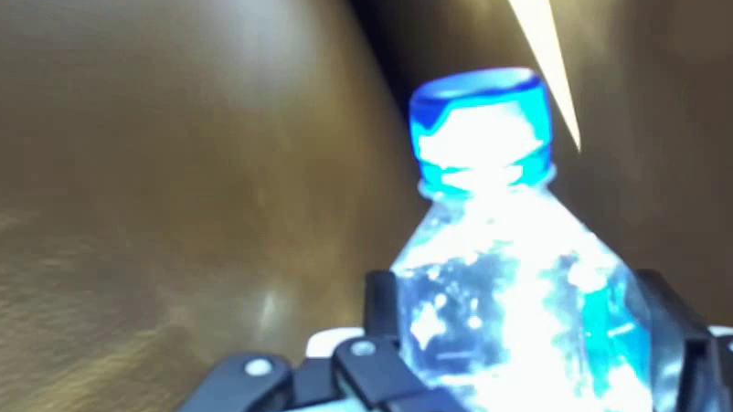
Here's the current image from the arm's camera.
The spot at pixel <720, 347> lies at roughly 12 cm from the camera.
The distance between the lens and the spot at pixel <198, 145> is 20 cm.
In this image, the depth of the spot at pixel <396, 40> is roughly 37 cm.
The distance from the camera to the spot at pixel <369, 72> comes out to 36 cm.
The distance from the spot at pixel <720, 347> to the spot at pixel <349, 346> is 7 cm.
